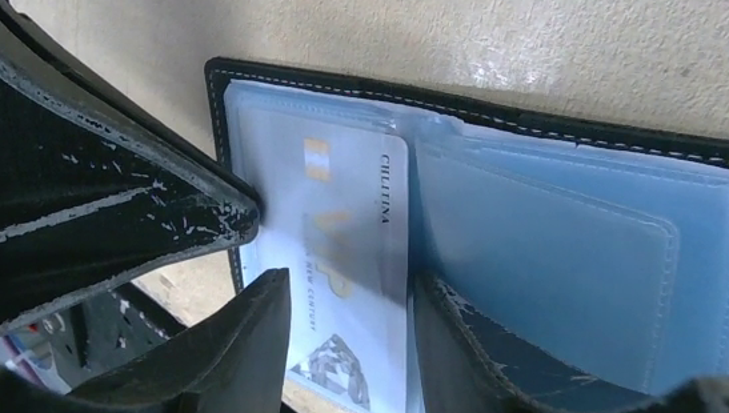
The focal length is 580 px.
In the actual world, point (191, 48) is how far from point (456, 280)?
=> 0.107 meters.
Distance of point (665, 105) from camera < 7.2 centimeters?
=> No.
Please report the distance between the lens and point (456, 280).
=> 0.139 meters.
